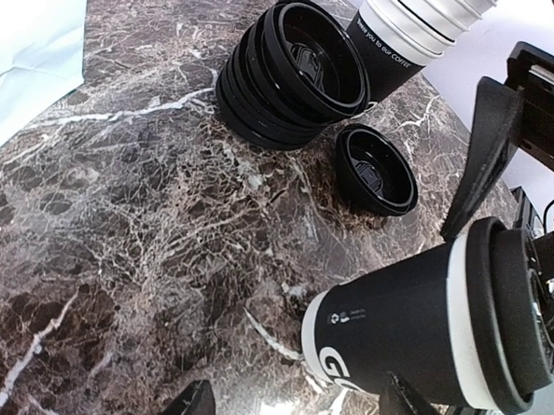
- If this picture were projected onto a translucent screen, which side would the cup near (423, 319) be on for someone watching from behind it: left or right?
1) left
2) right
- 1
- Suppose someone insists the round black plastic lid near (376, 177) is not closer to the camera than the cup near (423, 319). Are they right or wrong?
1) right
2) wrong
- 1
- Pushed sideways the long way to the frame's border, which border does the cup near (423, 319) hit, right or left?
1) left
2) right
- 1
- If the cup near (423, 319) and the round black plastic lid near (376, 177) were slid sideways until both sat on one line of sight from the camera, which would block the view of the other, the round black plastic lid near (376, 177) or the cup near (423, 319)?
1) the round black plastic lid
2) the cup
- 2
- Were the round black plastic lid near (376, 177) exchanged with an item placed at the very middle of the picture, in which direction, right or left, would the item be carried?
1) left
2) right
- 2
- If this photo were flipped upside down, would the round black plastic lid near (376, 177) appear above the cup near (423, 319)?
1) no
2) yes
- 1
